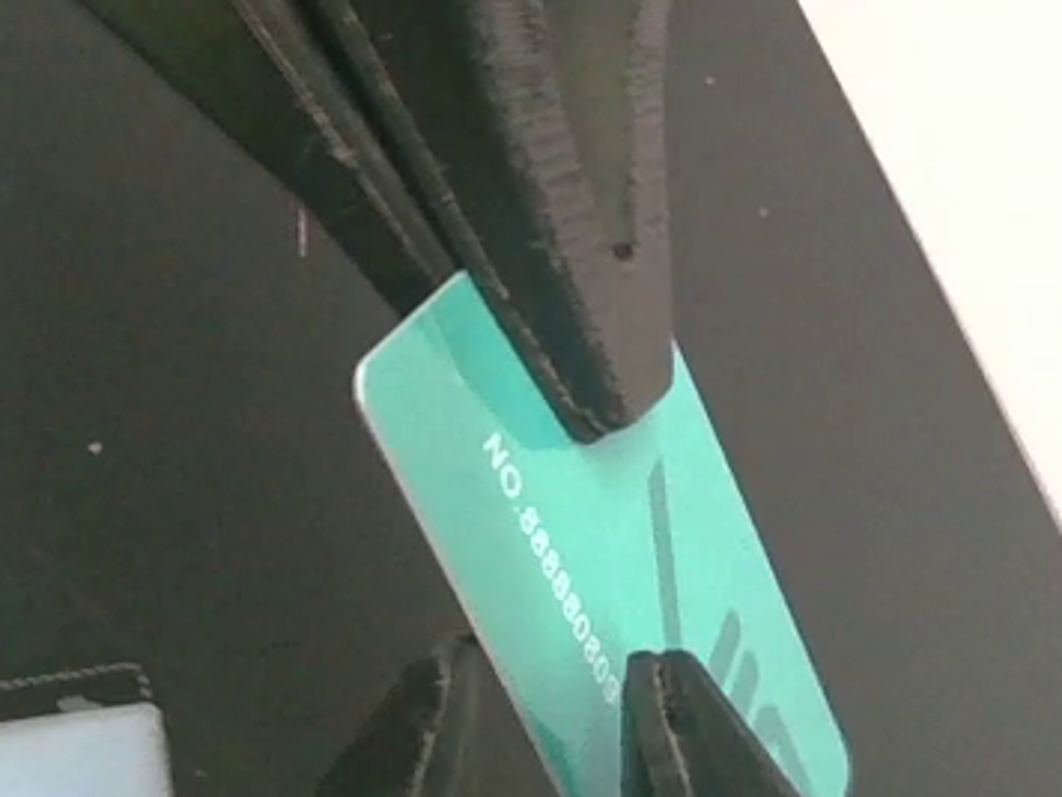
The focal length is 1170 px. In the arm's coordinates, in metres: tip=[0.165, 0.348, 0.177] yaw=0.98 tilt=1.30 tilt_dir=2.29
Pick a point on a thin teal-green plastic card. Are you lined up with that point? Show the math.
Thin teal-green plastic card: at (586, 556)
Where the gripper would land if lowered vertically: (552, 714)
Gap right in the image: about 0.001 m
Gap up in the image: about 0.014 m
Image right, in the arm's axes = (cos(yaw), sin(yaw)) = (cos(0.98), sin(0.98)) = (0.557, 0.830)
Image up, in the arm's axes = (-sin(yaw), cos(yaw)) = (-0.830, 0.557)
Move = gap right * image right + gap up * image up = 0.001 * (0.557, 0.830) + 0.014 * (-0.830, 0.557) = (-0.011, 0.009) m
New position = tip + move = (0.165, 0.348) + (-0.011, 0.009) = (0.154, 0.357) m
Distance to move = sqrt((-0.011)^2 + 0.009^2) = 0.014 m
Lined up (within 0.02 m)? 0.014 < 0.02, so yes
